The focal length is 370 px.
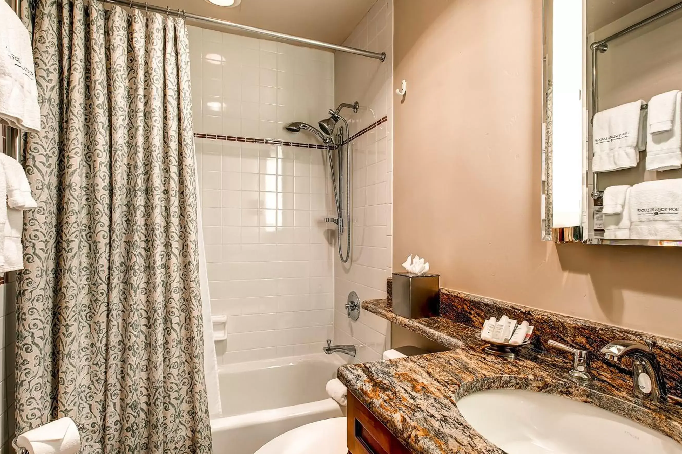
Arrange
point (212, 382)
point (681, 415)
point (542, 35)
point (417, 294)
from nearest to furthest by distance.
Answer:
1. point (681, 415)
2. point (542, 35)
3. point (417, 294)
4. point (212, 382)

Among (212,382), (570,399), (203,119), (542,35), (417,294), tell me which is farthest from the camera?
(203,119)

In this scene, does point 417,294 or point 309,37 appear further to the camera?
point 309,37

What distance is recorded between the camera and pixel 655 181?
2.49ft

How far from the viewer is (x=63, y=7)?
1.45 metres

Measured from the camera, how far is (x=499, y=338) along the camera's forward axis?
38.2 inches

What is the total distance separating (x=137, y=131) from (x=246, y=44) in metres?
1.28

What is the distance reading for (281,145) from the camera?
2.55 m

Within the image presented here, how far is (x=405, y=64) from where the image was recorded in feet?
5.83

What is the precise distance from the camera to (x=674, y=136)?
724 millimetres

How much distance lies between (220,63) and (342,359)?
2.12 m

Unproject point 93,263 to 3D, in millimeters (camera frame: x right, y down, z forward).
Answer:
(-959, 141, 1456)

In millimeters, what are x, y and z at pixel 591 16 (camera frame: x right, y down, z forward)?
(649, -544, 917)

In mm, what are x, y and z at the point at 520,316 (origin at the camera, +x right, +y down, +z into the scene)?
(532, 264, 1062)

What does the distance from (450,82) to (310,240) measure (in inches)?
59.6

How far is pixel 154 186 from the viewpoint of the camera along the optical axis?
1.52 metres

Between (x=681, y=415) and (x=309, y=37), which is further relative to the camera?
(x=309, y=37)

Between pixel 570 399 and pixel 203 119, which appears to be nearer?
pixel 570 399

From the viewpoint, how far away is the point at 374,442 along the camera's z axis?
0.82 m

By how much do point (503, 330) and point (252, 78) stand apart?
2232 mm

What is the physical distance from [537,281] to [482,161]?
457mm

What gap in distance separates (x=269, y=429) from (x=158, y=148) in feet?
4.30

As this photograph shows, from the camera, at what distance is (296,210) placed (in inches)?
102
